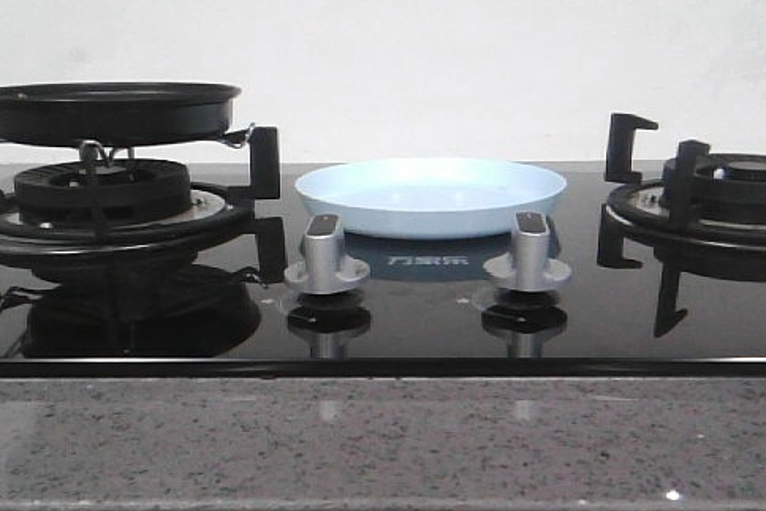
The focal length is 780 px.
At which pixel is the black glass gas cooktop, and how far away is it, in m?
(426, 309), 0.849 m
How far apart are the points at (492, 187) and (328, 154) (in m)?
0.253
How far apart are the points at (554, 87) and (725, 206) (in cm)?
33.4
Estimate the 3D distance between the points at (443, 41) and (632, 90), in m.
0.189
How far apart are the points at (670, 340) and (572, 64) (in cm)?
30.9
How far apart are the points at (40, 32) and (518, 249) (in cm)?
63.8
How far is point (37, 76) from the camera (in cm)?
76.5
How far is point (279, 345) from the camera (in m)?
0.871
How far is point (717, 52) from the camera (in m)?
0.744
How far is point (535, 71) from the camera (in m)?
0.752
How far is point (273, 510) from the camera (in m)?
0.234
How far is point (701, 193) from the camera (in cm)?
48.3
